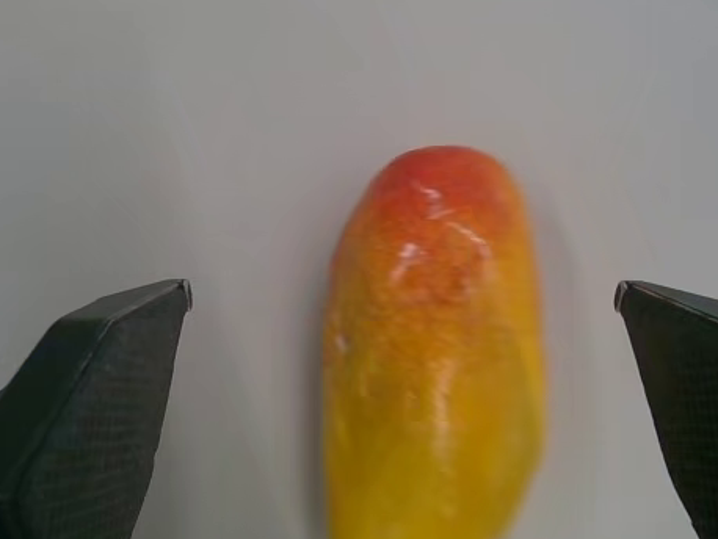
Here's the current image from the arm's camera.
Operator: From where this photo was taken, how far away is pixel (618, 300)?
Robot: ~10.4 centimeters.
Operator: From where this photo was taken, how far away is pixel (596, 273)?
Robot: ~18.7 centimeters.
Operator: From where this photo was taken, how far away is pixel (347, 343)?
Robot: ~14.7 centimeters.
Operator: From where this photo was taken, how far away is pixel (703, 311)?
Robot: ~7.9 centimeters.
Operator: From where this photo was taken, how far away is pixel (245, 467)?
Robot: ~16.6 centimeters.
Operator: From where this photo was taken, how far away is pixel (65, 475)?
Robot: ~6.2 centimeters.
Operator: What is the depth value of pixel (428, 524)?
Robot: ~13.2 centimeters.
